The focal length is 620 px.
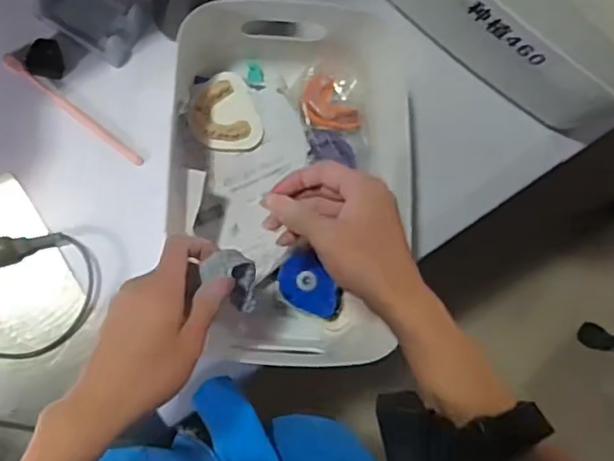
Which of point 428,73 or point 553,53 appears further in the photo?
point 428,73

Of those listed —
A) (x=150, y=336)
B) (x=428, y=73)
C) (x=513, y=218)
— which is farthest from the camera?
(x=513, y=218)

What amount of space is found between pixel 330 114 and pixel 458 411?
1.017 ft

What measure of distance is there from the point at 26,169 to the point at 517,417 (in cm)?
47.0

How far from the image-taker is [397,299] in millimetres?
448

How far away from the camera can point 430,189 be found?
66.8 centimetres

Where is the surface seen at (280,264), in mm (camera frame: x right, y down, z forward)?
(-28, 31, 586)

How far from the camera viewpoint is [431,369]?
43.7cm

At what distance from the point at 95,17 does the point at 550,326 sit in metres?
1.50

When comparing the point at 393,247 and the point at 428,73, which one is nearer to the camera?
the point at 393,247

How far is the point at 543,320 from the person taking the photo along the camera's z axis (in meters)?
1.76

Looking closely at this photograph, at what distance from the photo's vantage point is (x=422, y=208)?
2.196 ft

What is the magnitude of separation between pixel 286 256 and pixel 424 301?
0.17 meters

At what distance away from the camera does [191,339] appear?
0.40m

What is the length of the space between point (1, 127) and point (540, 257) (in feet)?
4.78

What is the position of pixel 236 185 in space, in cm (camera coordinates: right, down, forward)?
(-7.3, -4.6, 61.4)

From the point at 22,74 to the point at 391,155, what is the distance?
1.209 feet

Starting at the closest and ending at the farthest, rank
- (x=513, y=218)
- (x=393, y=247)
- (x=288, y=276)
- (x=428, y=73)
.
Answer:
(x=393, y=247), (x=288, y=276), (x=428, y=73), (x=513, y=218)

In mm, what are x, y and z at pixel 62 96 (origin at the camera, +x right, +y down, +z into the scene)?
(-248, -136, 589)

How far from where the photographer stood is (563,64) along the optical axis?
1.943 feet

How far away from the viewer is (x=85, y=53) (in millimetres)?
599

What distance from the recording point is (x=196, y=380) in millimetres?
608
